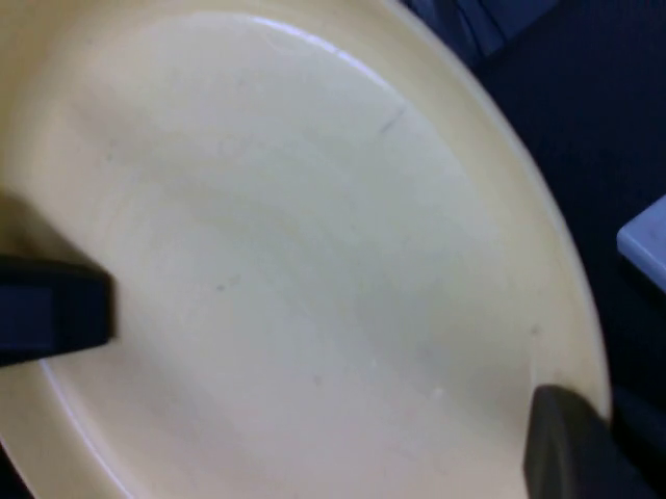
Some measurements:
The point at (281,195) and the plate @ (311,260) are 17 mm apart.
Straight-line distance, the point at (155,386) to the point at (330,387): 61 mm.
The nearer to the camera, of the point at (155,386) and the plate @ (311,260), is the plate @ (311,260).
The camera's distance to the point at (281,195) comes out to 150 mm.
